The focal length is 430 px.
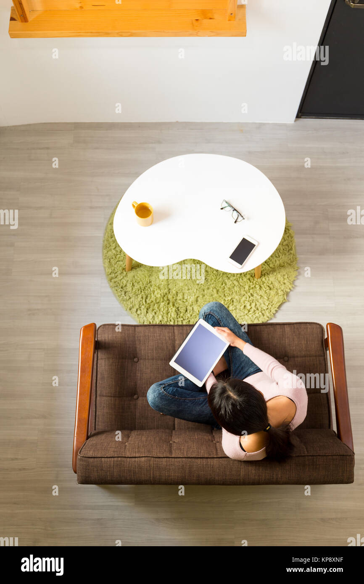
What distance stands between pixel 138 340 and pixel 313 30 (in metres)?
1.96

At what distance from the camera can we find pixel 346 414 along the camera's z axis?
1.84m

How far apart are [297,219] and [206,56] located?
112 cm

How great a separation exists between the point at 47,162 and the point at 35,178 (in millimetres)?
136

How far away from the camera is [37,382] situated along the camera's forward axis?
8.16 ft

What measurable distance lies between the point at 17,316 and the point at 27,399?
497mm

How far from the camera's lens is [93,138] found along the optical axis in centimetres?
295

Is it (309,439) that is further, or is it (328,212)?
(328,212)

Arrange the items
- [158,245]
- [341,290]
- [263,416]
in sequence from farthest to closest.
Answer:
[341,290] → [158,245] → [263,416]

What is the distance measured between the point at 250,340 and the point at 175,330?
36 cm

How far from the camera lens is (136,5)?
89.1 inches

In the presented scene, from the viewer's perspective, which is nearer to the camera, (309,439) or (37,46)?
(309,439)

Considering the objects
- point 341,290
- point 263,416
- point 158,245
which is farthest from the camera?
point 341,290

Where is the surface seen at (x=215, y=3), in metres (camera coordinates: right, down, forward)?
(0.18, -1.50, 2.26)

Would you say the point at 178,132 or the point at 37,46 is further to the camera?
the point at 178,132

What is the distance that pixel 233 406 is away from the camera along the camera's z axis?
152cm

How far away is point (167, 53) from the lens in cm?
252

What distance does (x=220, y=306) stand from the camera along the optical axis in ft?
6.85

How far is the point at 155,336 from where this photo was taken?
2.09 metres

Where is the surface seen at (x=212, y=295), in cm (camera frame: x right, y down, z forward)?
(18, 2, 259)

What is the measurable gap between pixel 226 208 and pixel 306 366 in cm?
89

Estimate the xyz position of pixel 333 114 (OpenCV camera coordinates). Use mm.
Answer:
(1045, -1222, 2988)

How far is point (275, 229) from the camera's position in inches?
88.6
